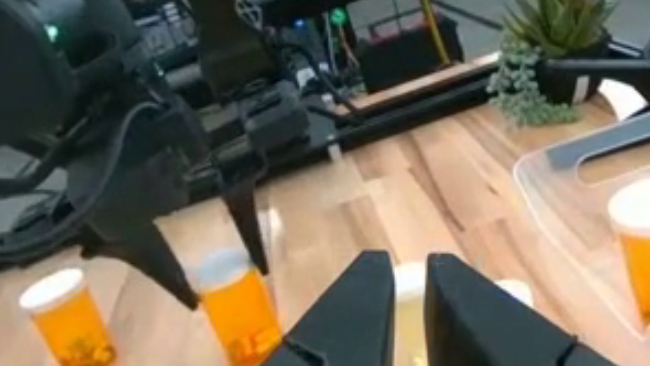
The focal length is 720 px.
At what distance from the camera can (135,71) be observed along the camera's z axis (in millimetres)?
361

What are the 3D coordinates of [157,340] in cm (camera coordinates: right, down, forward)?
(-12.2, 11.4, 52.7)

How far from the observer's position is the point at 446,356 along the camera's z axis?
0.09 m

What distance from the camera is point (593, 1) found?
2.104 feet

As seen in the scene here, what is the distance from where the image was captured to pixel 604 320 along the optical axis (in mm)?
384

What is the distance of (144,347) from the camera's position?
52.3 centimetres

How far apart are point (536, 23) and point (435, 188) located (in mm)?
190

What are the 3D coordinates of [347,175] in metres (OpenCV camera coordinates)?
(0.022, -0.008, 0.705)

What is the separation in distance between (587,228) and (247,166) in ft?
0.76

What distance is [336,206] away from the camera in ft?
2.10

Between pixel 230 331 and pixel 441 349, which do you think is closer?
pixel 441 349

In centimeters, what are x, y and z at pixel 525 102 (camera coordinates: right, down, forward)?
(19.1, -7.7, 66.6)

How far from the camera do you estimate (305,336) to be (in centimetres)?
7.6

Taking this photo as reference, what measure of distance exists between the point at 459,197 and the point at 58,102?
0.35 metres

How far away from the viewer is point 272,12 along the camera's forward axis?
1157 millimetres

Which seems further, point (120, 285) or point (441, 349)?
point (120, 285)

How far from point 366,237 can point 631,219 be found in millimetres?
257

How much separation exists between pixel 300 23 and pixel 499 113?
54.9cm

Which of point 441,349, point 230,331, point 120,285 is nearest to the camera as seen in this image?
point 441,349

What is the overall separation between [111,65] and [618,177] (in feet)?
1.22

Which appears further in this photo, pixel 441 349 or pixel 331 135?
pixel 331 135

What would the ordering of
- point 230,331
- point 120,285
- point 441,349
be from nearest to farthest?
1. point 441,349
2. point 230,331
3. point 120,285

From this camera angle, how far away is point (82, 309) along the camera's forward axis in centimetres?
50.5
